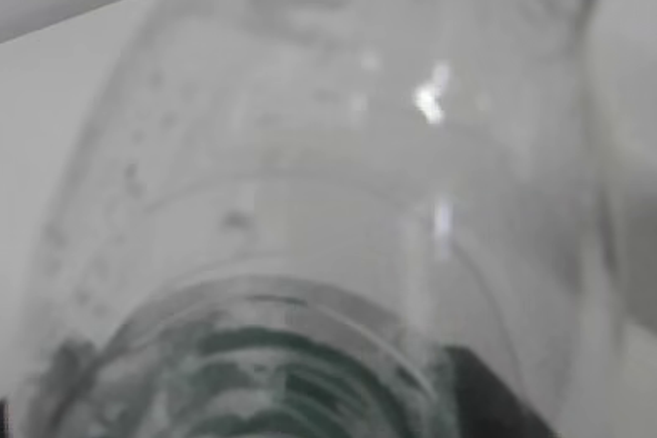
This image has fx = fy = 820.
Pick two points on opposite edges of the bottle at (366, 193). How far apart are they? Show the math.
Physical span ≈ 19.9 cm
Edge pixels: (73, 159), (611, 222)
Span in the image = √((611 − 73)² + (222 − 159)²) = 542 px
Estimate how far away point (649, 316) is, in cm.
25.8
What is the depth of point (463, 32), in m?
0.408
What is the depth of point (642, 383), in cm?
23.8
